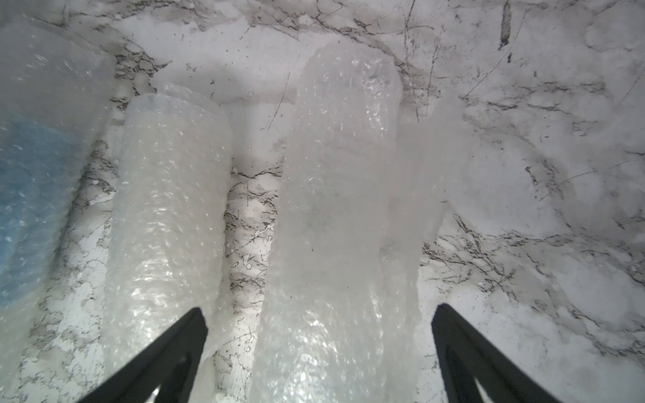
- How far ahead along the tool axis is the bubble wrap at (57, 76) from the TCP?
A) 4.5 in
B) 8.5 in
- A) 4.5 in
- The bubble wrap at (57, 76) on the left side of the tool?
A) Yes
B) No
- A) Yes
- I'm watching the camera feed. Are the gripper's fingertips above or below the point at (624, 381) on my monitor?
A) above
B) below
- A) above
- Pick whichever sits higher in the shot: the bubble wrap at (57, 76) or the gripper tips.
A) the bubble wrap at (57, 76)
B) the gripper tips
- A) the bubble wrap at (57, 76)
